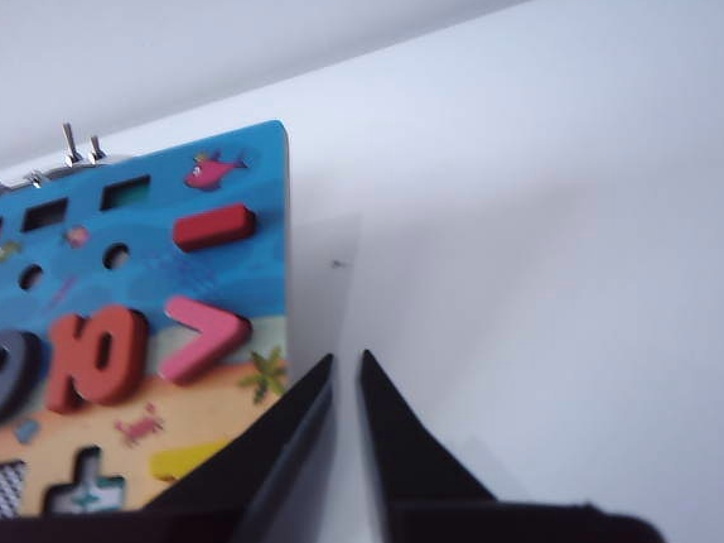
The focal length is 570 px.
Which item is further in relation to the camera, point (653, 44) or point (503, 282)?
point (653, 44)

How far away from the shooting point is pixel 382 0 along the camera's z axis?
0.52 meters

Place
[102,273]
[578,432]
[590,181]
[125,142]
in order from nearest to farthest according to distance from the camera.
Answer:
[578,432] → [102,273] → [590,181] → [125,142]

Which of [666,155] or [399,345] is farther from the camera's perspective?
[666,155]

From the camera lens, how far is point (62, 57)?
0.56m

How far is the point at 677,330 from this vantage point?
0.671ft

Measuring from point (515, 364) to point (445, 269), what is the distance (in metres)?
0.07

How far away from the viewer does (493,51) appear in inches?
17.09

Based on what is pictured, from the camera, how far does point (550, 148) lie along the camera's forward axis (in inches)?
12.32

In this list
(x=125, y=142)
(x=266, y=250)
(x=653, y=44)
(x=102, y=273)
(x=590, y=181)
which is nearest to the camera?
(x=266, y=250)

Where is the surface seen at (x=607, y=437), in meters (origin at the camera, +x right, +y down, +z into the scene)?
(0.080, 0.054, 0.185)

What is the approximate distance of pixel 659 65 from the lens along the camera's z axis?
1.115ft

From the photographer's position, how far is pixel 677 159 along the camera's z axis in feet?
0.89

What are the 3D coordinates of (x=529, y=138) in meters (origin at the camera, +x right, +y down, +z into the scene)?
(0.096, -0.077, 0.328)

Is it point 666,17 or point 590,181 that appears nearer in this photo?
point 590,181

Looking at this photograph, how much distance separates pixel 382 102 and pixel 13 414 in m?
0.31

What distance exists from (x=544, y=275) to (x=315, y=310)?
4.24 inches

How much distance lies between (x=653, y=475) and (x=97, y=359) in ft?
0.65

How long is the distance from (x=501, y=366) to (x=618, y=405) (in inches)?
1.71

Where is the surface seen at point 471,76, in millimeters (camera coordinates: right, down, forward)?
(79, -141, 413)

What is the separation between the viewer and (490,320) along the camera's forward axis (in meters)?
0.24

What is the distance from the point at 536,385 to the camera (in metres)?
0.21

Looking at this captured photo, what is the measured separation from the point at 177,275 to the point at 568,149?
21.0 centimetres
